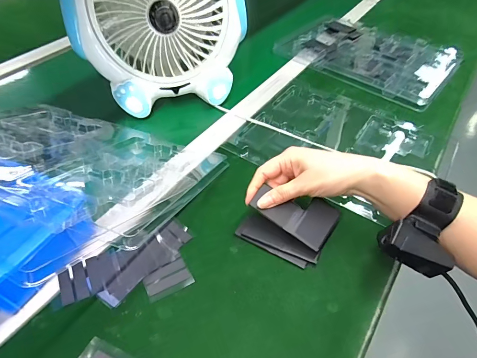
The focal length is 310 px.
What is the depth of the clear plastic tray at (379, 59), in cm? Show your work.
Edge pixels: (280, 40), (446, 83)
Actual size ≈ 38.2 cm
Size in pixels = √((446 − 280)² + (83 − 40)²) = 171 px
Depth = focal length × actual size / size in pixels = 310 × 38.2 / 171 = 69.3 cm
